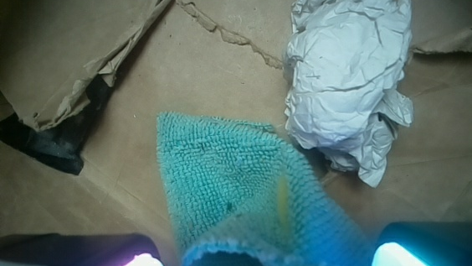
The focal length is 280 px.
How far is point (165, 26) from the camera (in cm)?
12.6
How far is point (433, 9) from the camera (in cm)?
10.6
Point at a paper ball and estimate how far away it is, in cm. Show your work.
Pixel: (351, 66)
Edges: (291, 84), (398, 82)
Size in pixels = sqrt((398 - 291)^2 + (84 - 82)^2) = 107 px
Actual size: about 2.8 cm
Depth = focal length * actual size / size in pixels = 280 * 2.8 / 107 = 7.3 cm
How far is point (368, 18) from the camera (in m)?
0.073
